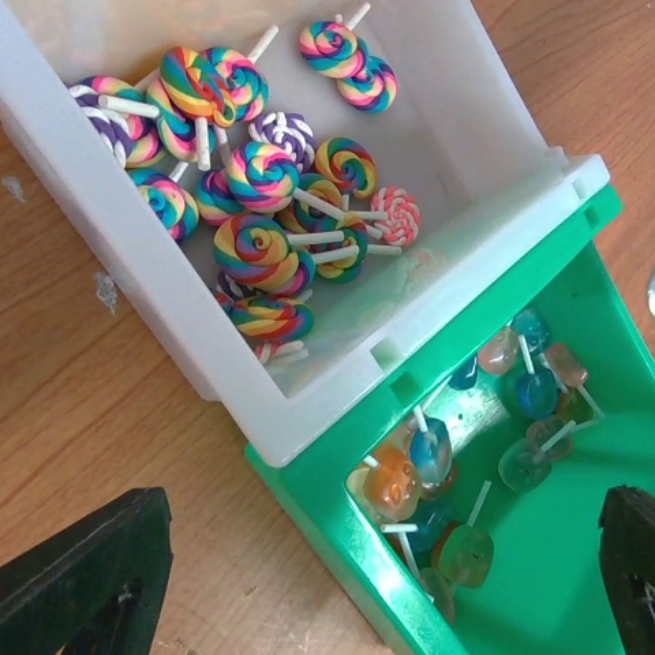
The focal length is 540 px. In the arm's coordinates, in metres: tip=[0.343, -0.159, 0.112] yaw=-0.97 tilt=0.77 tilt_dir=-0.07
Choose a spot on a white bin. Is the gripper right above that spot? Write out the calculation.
White bin: pixel (459, 142)
Spot straight below the gripper: (331, 503)
Error right in the picture ≈ 0.087 m
Error up in the picture ≈ 0.133 m
Picture right, in the arm's axes = (cos(yaw), sin(yaw)) = (cos(-0.97), sin(-0.97)) = (0.565, -0.825)
Picture up, in the arm's axes = (-sin(yaw), cos(yaw)) = (0.825, 0.565)
Move = error right · picture right + error up · picture up = 0.087 · (0.565, -0.825) + 0.133 · (0.825, 0.565) = (0.159, 0.003) m
Goal = tip + move = (0.343, -0.159) + (0.159, 0.003) = (0.502, -0.156) m
Length of the move = √(0.159² + 0.003²) = 0.159 m
Lined up (within 0.02 m)? 0.159 ≥ 0.02, so no
